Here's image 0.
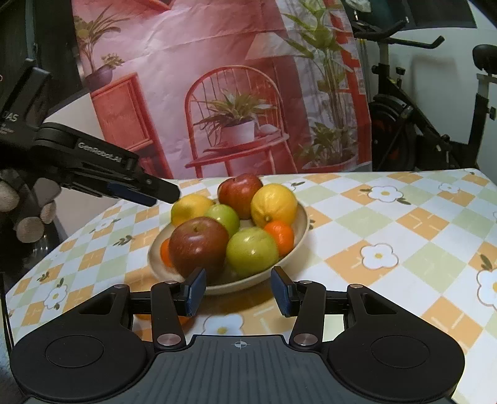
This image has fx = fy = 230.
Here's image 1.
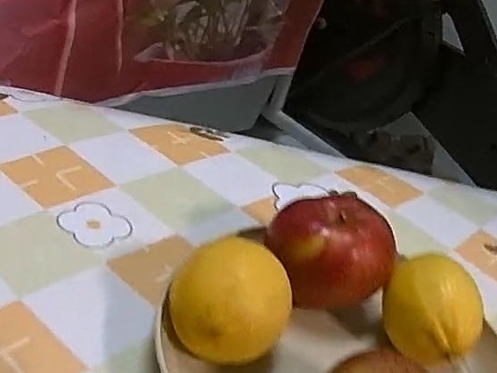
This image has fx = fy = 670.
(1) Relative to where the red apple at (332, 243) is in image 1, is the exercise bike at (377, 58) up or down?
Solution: up
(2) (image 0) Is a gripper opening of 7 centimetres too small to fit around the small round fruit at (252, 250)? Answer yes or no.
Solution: no
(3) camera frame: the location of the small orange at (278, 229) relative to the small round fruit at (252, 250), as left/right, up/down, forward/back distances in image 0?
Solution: 2.8 centimetres right, 1.6 centimetres up and 3.3 centimetres forward
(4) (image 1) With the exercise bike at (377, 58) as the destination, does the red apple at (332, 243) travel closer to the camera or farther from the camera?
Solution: farther
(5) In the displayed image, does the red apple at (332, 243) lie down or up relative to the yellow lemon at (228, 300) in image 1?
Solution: up
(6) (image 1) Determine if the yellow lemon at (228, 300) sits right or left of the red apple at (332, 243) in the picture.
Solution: left
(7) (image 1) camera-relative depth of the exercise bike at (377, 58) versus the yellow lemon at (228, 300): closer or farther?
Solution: farther
